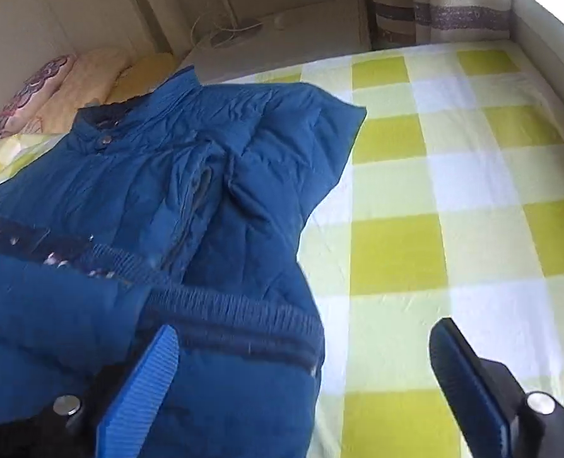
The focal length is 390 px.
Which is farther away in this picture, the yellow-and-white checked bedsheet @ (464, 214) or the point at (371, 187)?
point at (371, 187)
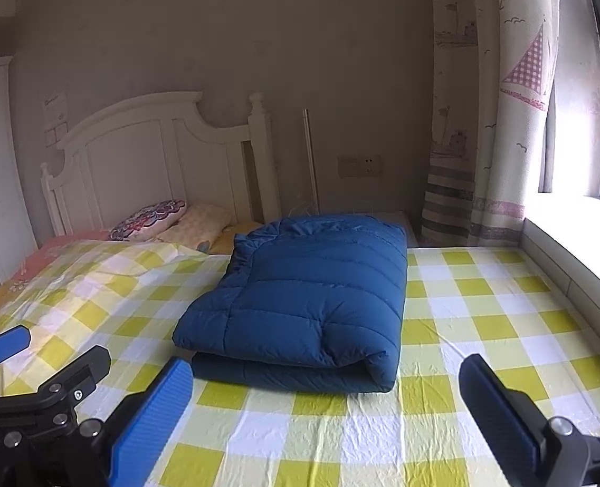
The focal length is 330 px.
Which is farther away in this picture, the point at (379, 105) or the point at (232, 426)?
point at (379, 105)
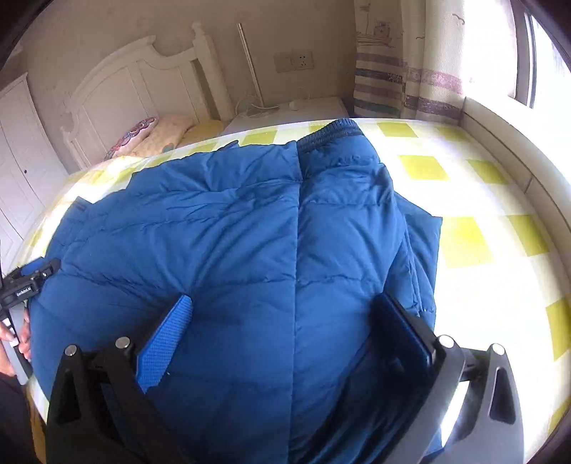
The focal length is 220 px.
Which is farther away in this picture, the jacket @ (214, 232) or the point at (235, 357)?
jacket @ (214, 232)
